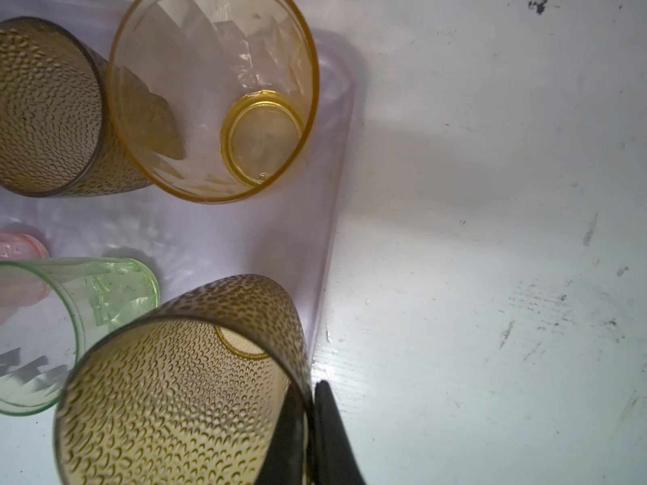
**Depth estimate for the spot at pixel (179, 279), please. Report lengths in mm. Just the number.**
201

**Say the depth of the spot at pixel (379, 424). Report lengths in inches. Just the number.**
8.3

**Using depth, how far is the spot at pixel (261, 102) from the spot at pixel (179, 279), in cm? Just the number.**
13.5

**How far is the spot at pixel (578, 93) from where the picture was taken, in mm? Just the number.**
185

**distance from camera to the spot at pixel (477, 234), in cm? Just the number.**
19.5

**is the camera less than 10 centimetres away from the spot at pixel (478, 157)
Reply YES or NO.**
NO

